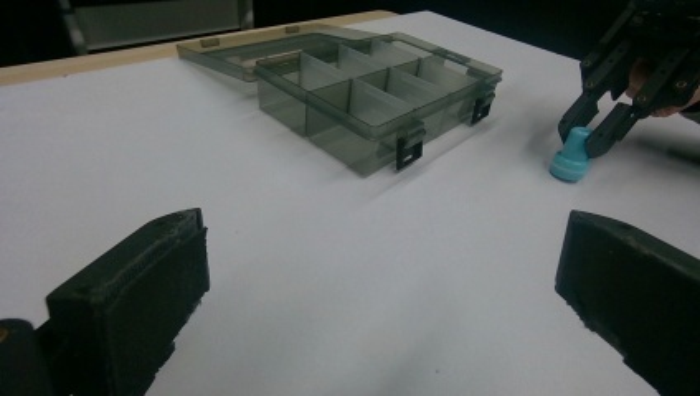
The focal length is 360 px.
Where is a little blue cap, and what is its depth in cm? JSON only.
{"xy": [567, 167], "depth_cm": 28.3}
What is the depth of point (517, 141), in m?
0.33
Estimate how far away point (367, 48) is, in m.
0.38
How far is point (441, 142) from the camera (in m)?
0.31
